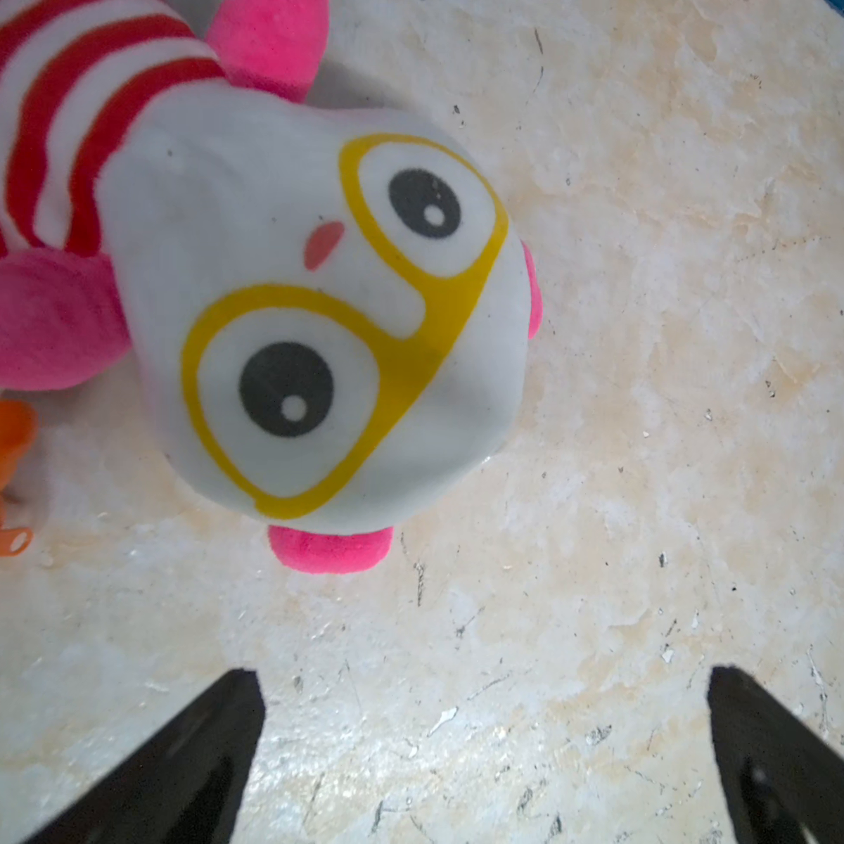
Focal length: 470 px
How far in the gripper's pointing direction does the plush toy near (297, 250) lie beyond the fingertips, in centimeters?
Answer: 4.9 cm.
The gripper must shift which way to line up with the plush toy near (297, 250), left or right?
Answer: I'm going with left.
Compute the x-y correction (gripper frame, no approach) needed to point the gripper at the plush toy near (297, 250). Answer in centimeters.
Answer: Move 4.4 cm to the left and 7.3 cm up.
